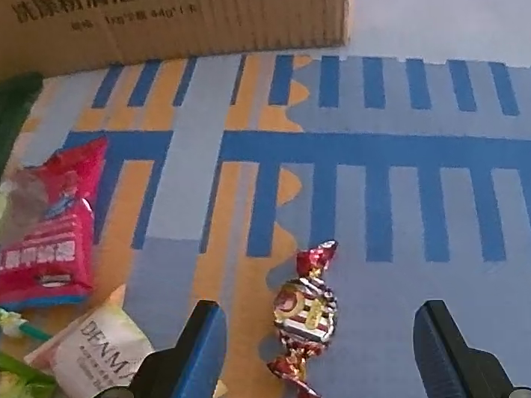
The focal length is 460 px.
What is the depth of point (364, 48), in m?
0.244
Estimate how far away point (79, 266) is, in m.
0.159
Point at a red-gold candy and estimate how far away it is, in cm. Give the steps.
Location: (303, 307)
Endpoints: (273, 320), (335, 326)
Span in pixels = sqrt((335 - 273)^2 + (326 - 320)^2) = 62 px
Physical span ≈ 2.0 cm
Distance = focal length * physical span / span in pixels = 460 * 2.0 / 62 = 14.8 cm
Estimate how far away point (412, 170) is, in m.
0.198
